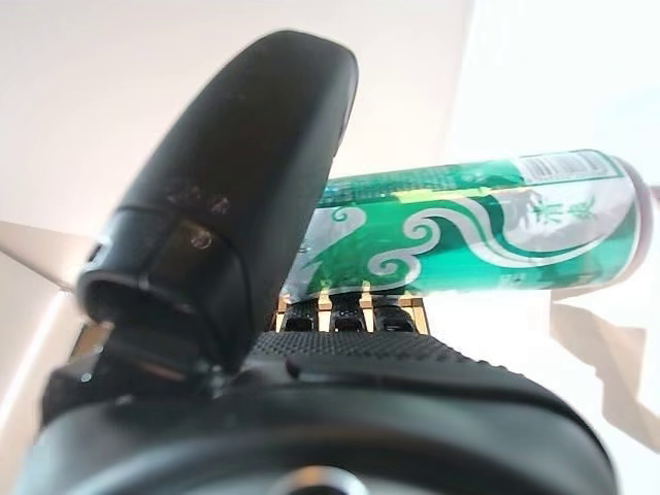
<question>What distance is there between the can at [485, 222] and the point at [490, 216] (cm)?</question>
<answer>0.3 cm</answer>
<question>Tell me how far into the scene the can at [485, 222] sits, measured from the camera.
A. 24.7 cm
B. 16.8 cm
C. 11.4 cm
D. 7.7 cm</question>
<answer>C</answer>
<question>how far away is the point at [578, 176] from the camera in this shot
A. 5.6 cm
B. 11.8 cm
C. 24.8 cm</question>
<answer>B</answer>
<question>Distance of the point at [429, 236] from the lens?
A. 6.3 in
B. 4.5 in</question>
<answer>B</answer>
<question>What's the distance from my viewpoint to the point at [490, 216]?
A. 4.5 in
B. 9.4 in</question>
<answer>A</answer>
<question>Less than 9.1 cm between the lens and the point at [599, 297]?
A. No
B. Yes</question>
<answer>A</answer>
